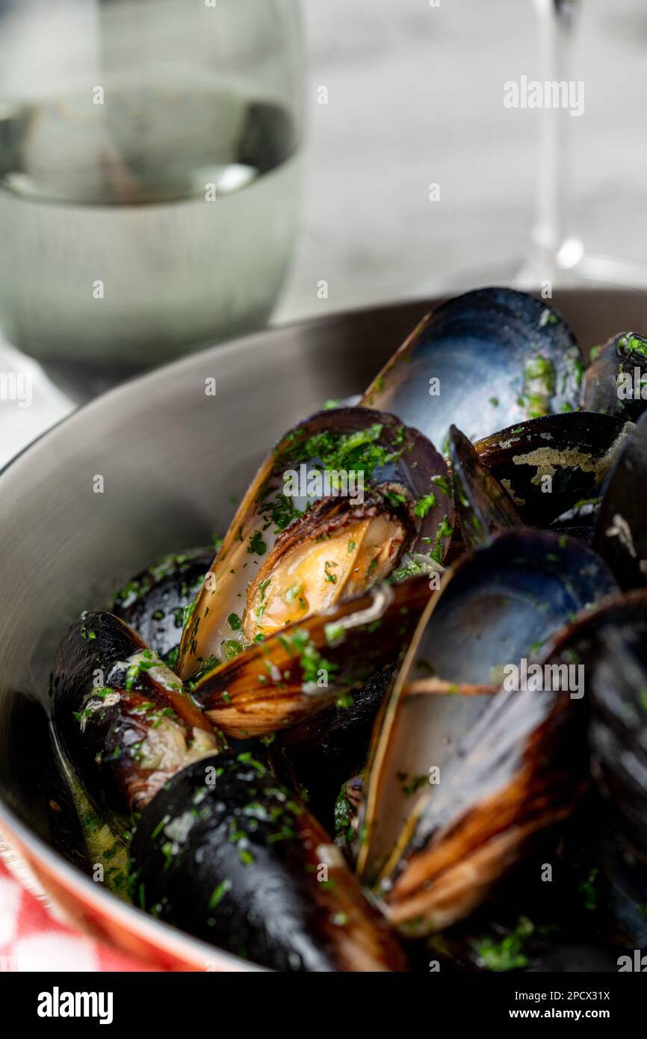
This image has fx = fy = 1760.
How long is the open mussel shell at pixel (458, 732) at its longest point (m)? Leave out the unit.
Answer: 0.059
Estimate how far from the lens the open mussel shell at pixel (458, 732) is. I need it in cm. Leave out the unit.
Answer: 25.5
